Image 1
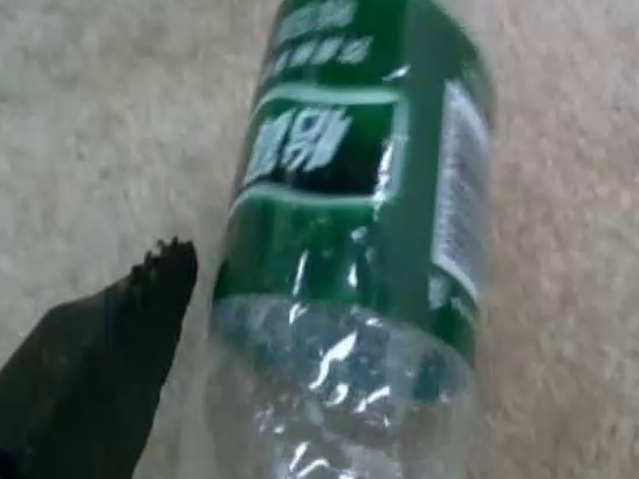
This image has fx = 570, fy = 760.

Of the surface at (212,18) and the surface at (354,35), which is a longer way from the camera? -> the surface at (212,18)
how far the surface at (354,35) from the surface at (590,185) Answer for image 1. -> 10.2 cm
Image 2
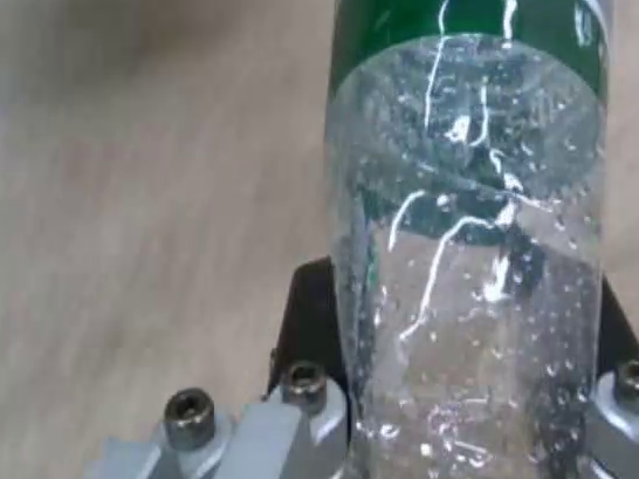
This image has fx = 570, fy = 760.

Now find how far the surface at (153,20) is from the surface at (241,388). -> 20.0 cm
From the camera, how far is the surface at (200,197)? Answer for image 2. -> 28.4 cm
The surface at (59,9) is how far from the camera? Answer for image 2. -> 36.2 cm
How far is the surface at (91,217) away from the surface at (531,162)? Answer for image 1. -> 13.6 cm
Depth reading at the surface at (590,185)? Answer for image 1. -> 18.3 cm
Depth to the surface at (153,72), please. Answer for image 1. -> 18.7 cm
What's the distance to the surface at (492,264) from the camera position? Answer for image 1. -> 17.0 cm
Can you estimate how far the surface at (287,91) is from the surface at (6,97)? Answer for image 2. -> 14.6 cm
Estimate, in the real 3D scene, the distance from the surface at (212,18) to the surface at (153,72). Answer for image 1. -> 2.4 cm
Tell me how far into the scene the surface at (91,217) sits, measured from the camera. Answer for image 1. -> 16.9 cm
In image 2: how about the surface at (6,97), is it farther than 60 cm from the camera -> no
